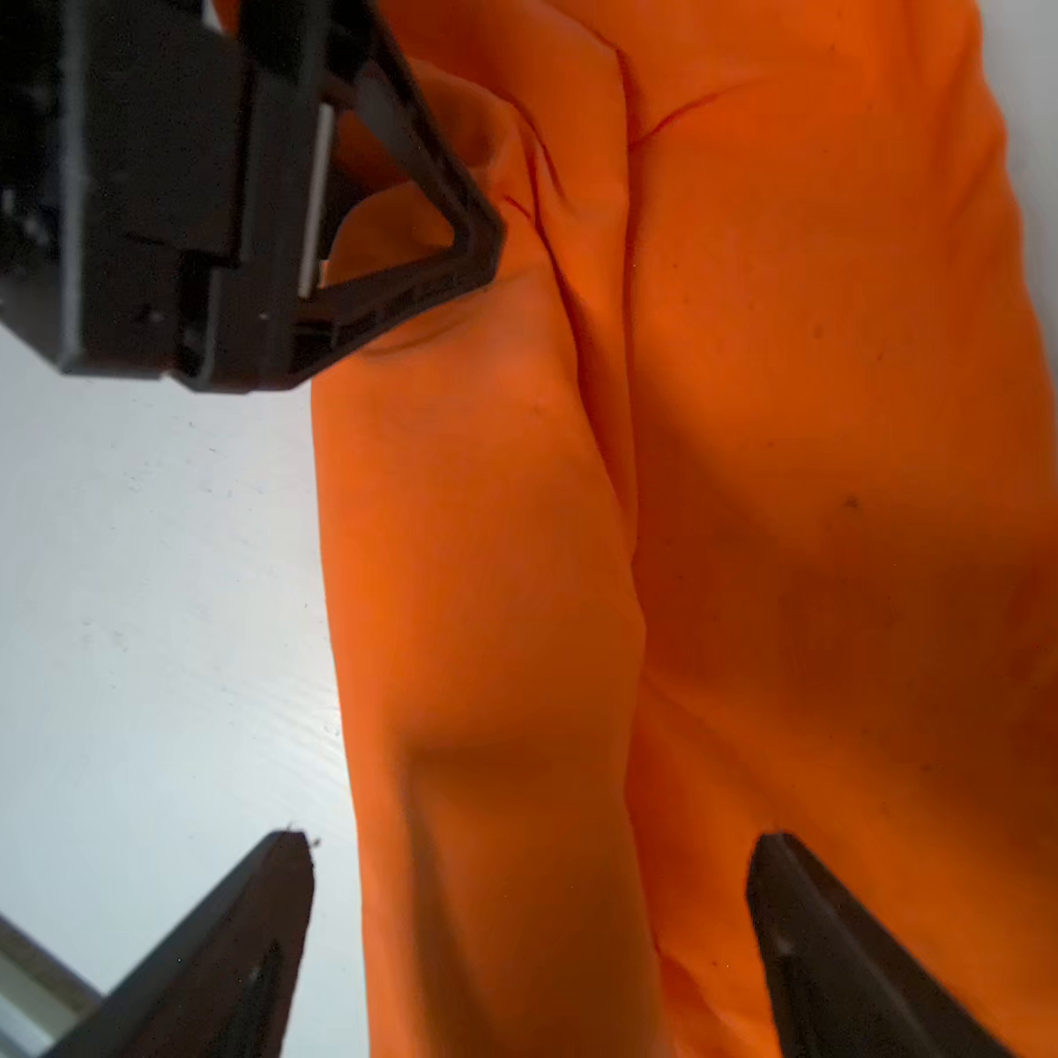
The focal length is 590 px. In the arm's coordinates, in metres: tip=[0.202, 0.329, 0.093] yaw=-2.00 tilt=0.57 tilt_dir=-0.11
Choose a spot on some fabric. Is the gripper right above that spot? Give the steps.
Fabric: pixel (696, 526)
Spot straight below the gripper: (581, 729)
Offset right in the image ≈ 0.034 m
Offset up in the image ≈ 0.055 m
Image right, in the arm's axes = (cos(yaw), sin(yaw)) = (cos(-2.00), sin(-2.00)) = (-0.416, -0.909)
Image up, in the arm's axes = (-sin(yaw), cos(yaw)) = (0.909, -0.416)
Move = offset right × image right + offset up × image up = 0.034 × (-0.416, -0.909) + 0.055 × (0.909, -0.416) = (0.036, -0.054) m
Target = tip + move = (0.202, 0.329) + (0.036, -0.054) = (0.238, 0.275) m
Distance to move = √(0.036² + (-0.054)²) = 0.065 m
Lined up (within 0.02 m)? 0.065 ≥ 0.02, so no
